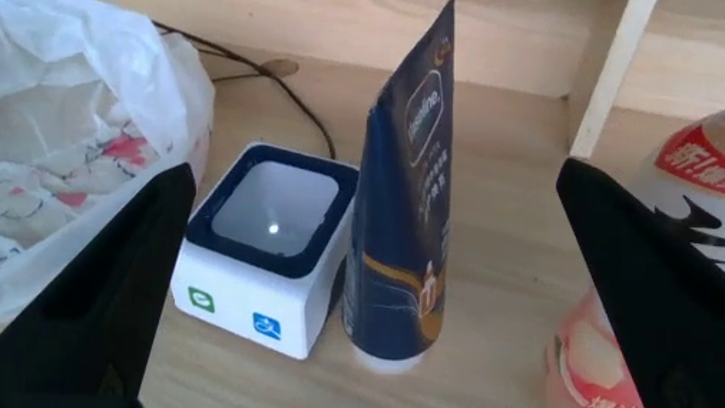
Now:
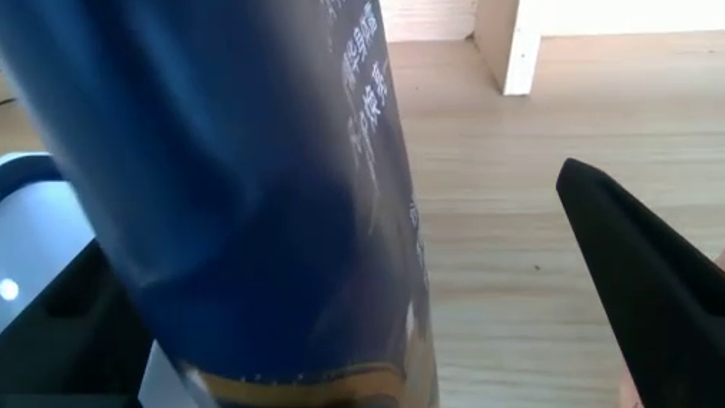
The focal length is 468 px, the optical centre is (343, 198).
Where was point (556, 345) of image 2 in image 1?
[526, 324]
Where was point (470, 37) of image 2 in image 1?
[565, 98]
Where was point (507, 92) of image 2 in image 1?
[572, 154]
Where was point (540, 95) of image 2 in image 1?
[597, 159]
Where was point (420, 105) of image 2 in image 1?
[504, 147]
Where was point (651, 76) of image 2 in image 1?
hidden
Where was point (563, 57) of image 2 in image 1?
[633, 133]
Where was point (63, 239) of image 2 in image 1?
[282, 196]
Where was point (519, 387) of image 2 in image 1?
[494, 337]
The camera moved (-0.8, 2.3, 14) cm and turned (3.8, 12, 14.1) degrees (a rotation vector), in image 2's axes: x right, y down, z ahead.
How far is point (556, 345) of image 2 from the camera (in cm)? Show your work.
Match in image 1: (526, 324)
Lens distortion: small
Corrected for the turn = (526, 324) rotated by (-3.8, -12, -14.1) degrees = (450, 314)
Parallax in x = 450 - 556 = -106 px
Pixels from centre = 450 - 343 = 107 px
Depth = (focal length · move right - pixels from centre · move ahead) / parallax = (468 · (-0.8) - 107 · 14) / (-106) = (-374.4 - 1498) / (-106) = -1872.4 / (-106) = 17.7 cm
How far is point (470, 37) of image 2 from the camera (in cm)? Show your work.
Match in image 1: (565, 98)
Lens distortion: small
Corrected for the turn = (565, 98) rotated by (-3.8, -12, -14.1) degrees = (429, 100)
Parallax in y = 100 - 37 = 63 px
Pixels from centre = 100 - 198 = -98 px
Depth = (focal length · move down - pixels from centre · move ahead) / parallax = (468 · 2.3 - (-98) · 14) / 63 = (1076.4 - (-1372)) / 63 = 2448.4 / 63 = 38.9 cm
